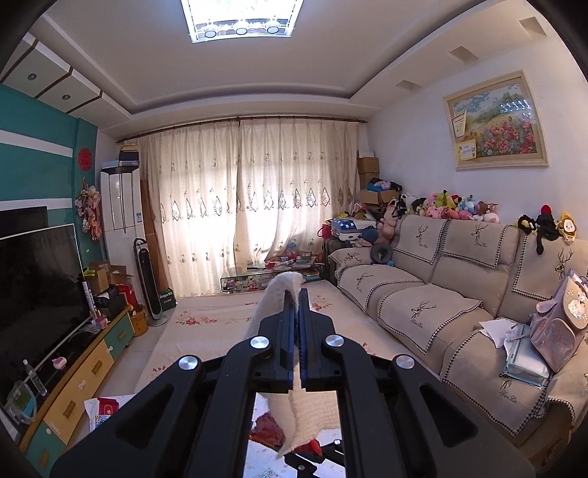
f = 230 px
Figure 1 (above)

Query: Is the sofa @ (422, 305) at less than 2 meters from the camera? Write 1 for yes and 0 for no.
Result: 1
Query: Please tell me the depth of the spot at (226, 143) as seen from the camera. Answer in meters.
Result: 2.60 meters
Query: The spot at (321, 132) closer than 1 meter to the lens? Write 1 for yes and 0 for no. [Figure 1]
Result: 0
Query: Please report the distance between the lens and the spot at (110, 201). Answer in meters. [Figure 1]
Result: 1.85 meters
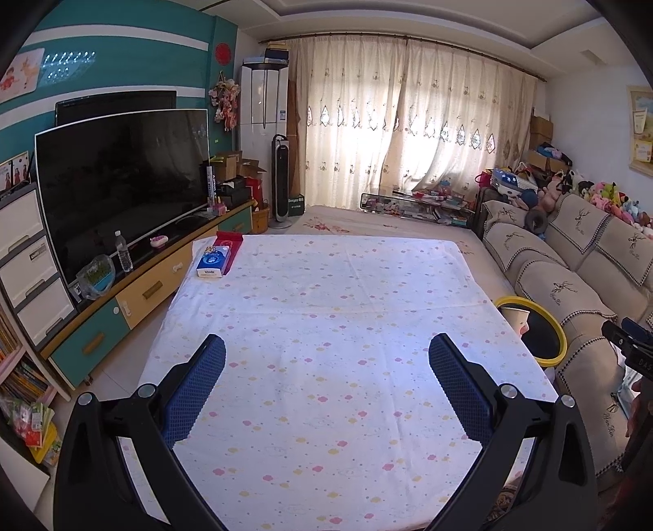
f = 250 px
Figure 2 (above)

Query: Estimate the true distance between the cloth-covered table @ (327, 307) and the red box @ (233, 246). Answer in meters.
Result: 0.26 meters
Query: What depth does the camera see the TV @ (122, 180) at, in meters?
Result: 1.08 meters
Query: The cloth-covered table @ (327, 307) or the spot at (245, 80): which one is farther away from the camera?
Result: the spot at (245, 80)
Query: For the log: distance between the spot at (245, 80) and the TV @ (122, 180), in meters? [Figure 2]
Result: 1.66 meters
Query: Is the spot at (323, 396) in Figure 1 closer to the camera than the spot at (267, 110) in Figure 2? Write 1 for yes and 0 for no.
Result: 1
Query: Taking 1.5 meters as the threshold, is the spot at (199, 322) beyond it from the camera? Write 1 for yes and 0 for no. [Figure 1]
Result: 1
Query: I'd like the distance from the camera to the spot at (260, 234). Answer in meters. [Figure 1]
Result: 2.94 meters
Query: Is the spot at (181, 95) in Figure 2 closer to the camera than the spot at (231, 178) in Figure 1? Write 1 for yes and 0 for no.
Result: 1
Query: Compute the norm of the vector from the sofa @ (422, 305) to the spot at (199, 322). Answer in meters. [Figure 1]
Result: 1.82 meters
